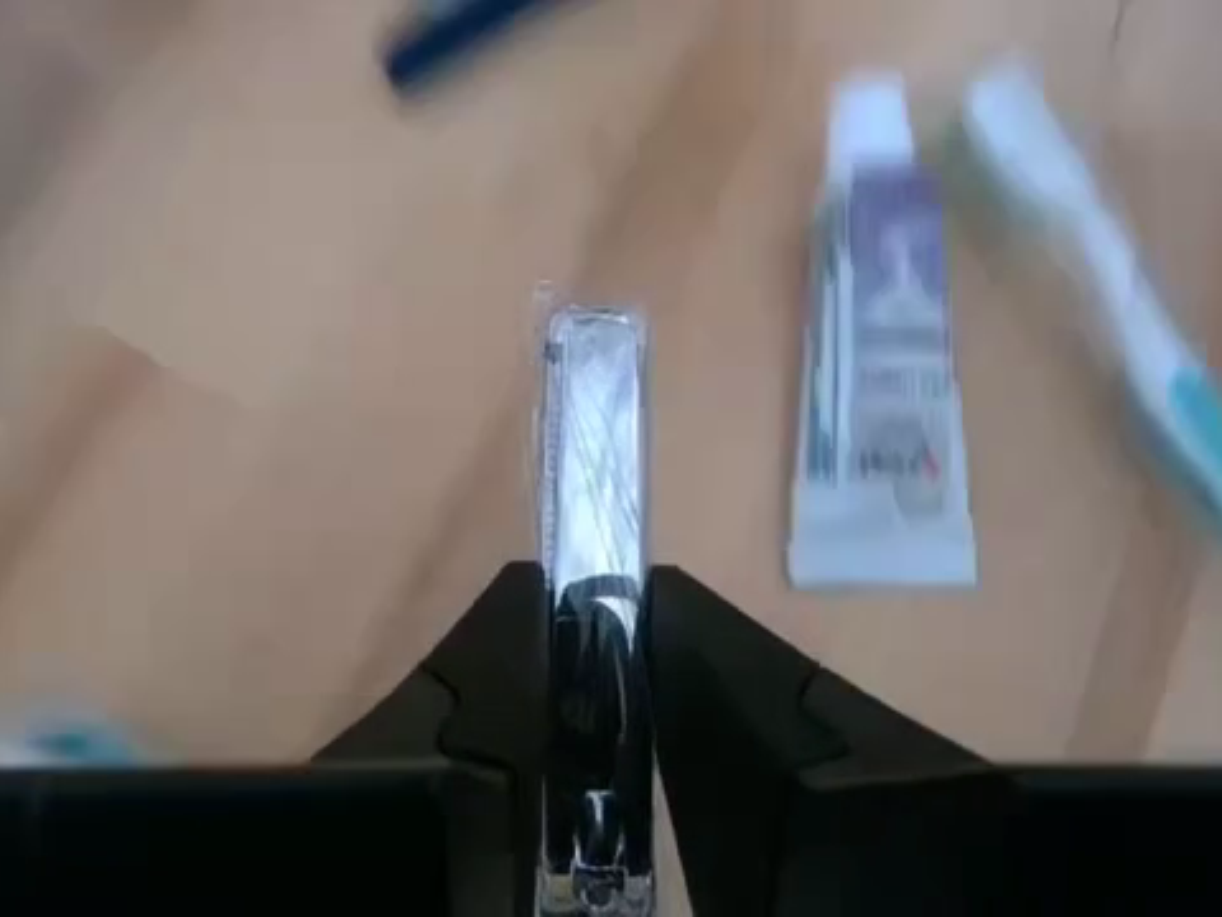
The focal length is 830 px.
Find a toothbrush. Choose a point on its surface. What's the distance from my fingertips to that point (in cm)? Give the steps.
Where the fingertips would meet: pixel (597, 610), depth ≈ 11.0 cm
Toothbrush: pixel (1032, 164), depth ≈ 16.6 cm
Forward = object depth − fingertip depth = 16.6 − 11.0 = 5.6 cm
Right of the fingertips ≈ 9.4 cm
Down from the fingertips ≈ -8.1 cm
Distance = √(forward² + right² + down²) = √(5.6² + 9.4² + (-8.1)²) = 13.6 cm
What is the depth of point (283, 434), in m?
0.170
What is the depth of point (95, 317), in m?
0.176
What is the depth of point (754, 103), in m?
0.191
